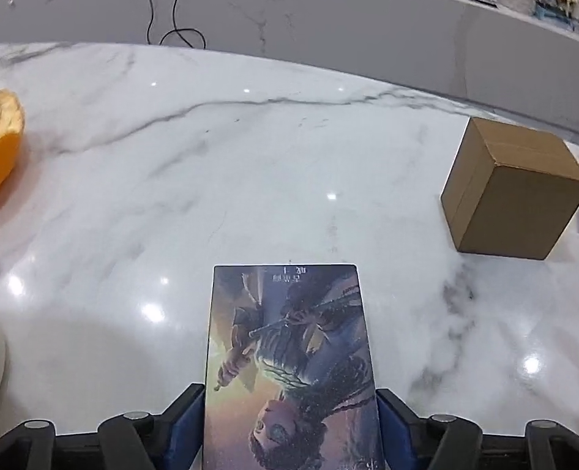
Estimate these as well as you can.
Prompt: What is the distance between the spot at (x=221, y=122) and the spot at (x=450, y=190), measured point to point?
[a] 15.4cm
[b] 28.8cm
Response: a

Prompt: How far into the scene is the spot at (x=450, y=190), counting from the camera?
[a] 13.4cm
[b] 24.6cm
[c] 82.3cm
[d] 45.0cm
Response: b

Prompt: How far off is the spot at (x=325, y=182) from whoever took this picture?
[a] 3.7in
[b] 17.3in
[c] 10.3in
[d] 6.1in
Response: c

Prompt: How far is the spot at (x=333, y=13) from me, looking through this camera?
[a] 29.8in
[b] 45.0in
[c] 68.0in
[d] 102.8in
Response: b

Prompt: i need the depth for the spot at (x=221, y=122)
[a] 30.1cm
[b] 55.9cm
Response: a

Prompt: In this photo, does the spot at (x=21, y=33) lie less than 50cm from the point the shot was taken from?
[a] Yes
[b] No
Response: b

